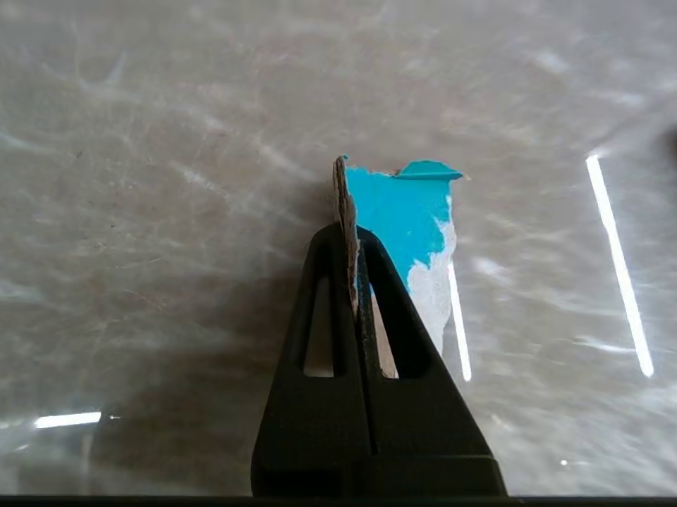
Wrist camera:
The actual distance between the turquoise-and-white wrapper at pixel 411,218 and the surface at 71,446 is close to 10.9 cm.
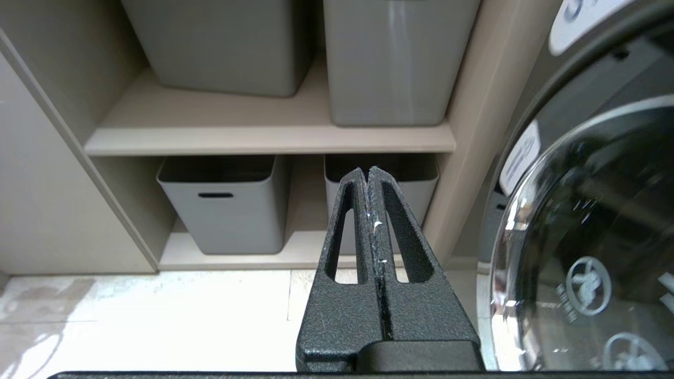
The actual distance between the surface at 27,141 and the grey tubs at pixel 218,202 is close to 35.8 cm.
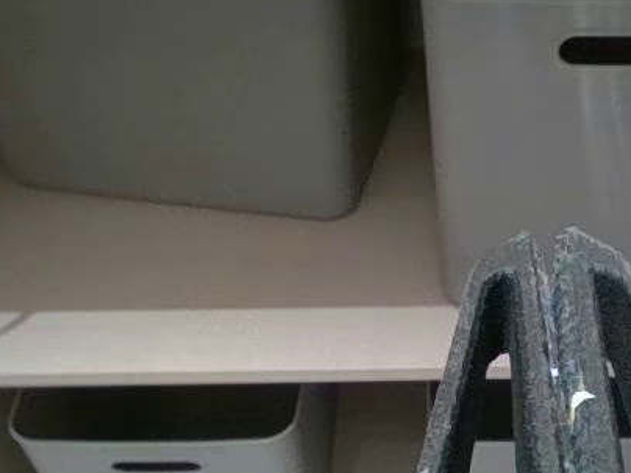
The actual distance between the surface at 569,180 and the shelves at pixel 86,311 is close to 42.0 cm.
